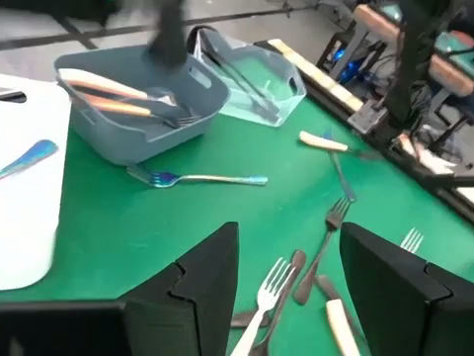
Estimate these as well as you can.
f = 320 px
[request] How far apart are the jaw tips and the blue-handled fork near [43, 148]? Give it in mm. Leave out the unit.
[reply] 352
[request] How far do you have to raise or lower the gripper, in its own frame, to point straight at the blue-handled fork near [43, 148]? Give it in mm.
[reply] down 31
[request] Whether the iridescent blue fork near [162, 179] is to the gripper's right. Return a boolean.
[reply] False
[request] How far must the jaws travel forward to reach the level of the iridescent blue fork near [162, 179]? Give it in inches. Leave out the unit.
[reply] 11.6
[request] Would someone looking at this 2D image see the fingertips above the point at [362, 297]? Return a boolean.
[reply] True
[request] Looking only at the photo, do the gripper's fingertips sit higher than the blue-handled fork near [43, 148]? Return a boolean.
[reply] False
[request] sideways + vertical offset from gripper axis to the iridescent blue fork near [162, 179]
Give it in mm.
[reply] left 139, then down 84
